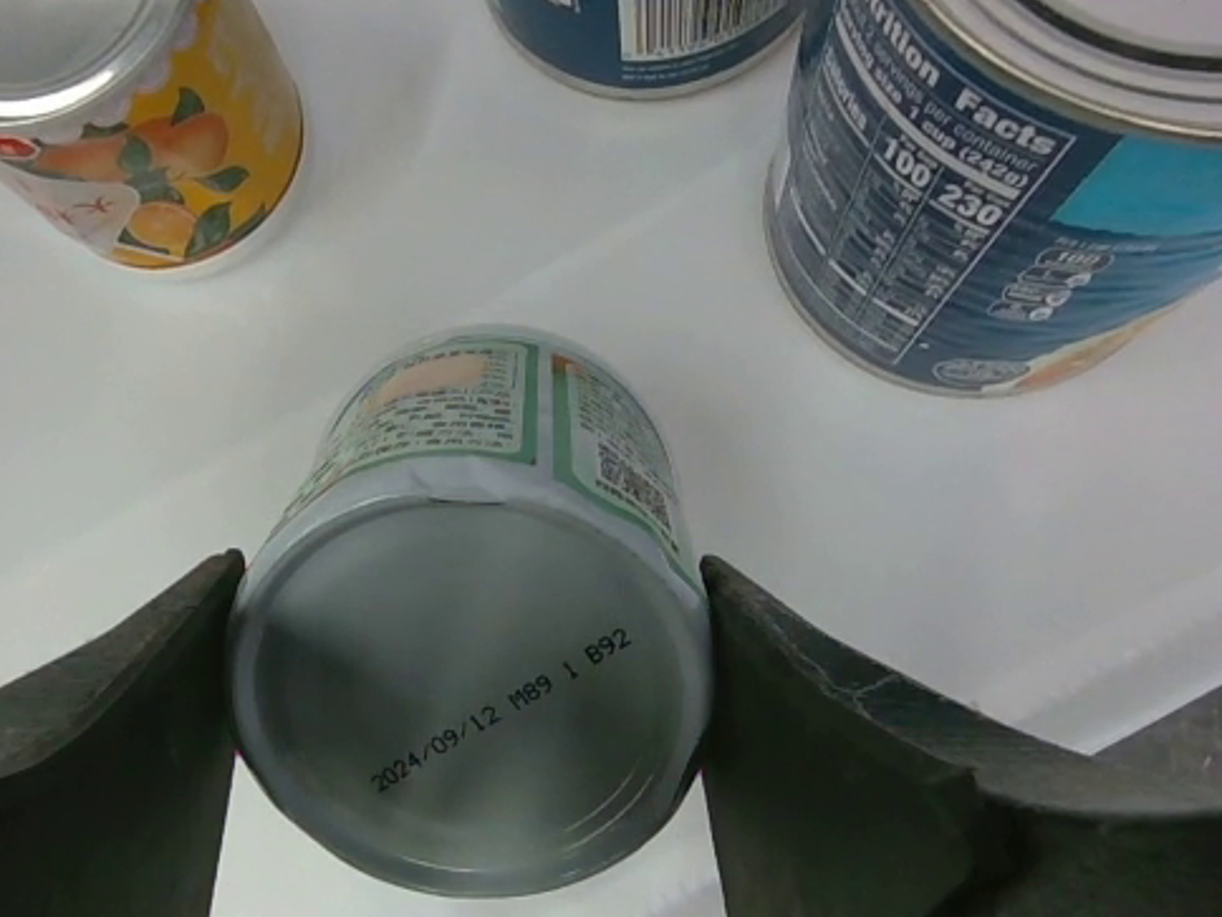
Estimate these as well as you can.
[request] After a 180-degree roll of the camera about its lens axis, is the small grey-lidded can at 470,622 pictured to the right or left of the small round orange-red can at 66,16?
[reply] Left.
[request] In the OpenGL convention, where the camera looks down the negative z axis, which object has the more negative z value, the small round orange-red can at 66,16 or the small grey-lidded can at 470,622?
[reply] The small round orange-red can.
[request] In the camera view, does sliding the small round orange-red can at 66,16 toward the small grey-lidded can at 470,622 mean moving it left or right?
[reply] Right.
[request] With +z pointing forward from the camera, does the small round orange-red can at 66,16 have the lesser z coordinate compared with the small grey-lidded can at 470,622?
[reply] No.
[request] If the photo is trimmed a little at a time from the bottom, which of the small grey-lidded can at 470,622 or the small round orange-red can at 66,16 gets cut off first?
[reply] The small grey-lidded can.
